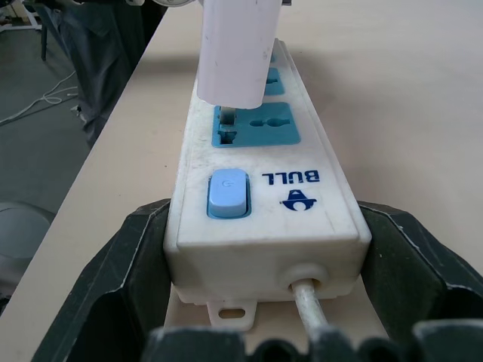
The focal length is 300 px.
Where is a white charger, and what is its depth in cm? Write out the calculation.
Location: (235, 53)
Opposite edges: (199, 61), (269, 63)
Span in pixels = sqrt((269 - 199)**2 + (63 - 61)**2) = 70 px
True span ~ 2.1 cm
Distance from the camera = focal length * true span / span in pixels = 300 * 2.1 / 70 = 9.0 cm
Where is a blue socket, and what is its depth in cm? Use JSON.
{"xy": [256, 125], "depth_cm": 11.6}
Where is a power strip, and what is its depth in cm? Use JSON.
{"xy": [265, 188], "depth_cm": 8.8}
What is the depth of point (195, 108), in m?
0.13
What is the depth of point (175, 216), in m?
0.08
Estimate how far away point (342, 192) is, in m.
0.09
